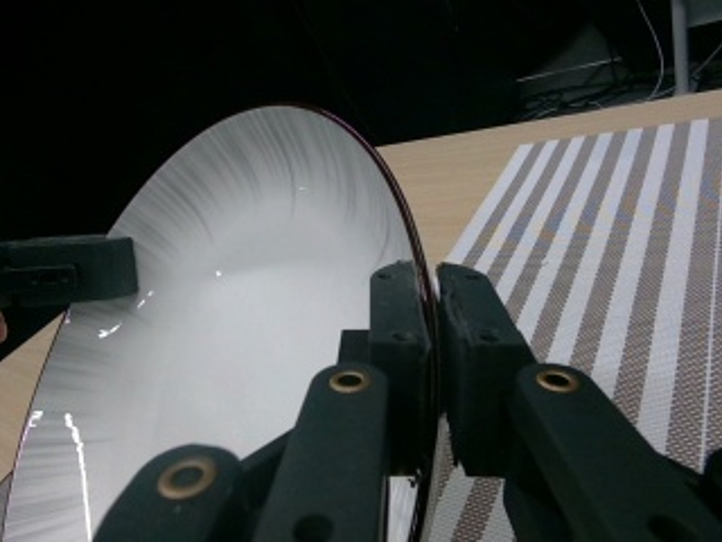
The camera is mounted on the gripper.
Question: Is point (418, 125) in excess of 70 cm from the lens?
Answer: Yep.

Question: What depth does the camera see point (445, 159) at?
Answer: 50.0 cm.

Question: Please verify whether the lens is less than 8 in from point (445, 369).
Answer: Yep.

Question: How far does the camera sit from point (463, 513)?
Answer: 20.0 cm.

